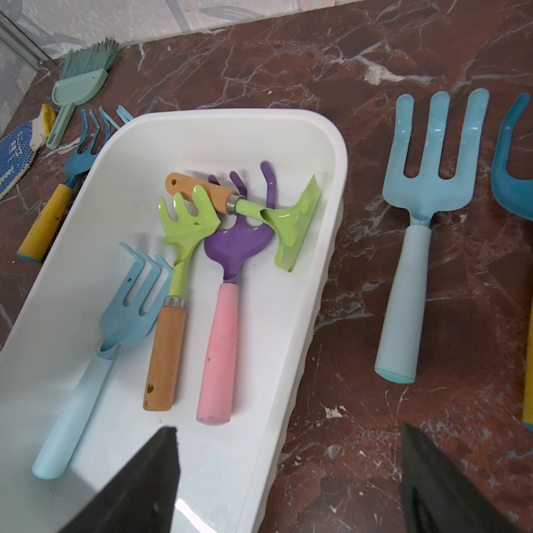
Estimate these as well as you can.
What is the remaining forward travel for the fingers to reach the pink handle at pixel (220,369), in inches? 4.3 inches
What is the remaining forward travel for the fingers to reach the wooden handle at pixel (160,387), in inches? 4.5 inches
Q: lateral offset of the wooden handle at pixel (160,387) from the end effector's fingertips. Use inches. 4.1 inches to the left
The gripper needs to line up with the pink handle at pixel (220,369); what side-to-side move does that take, in inches? 2.0 inches to the left
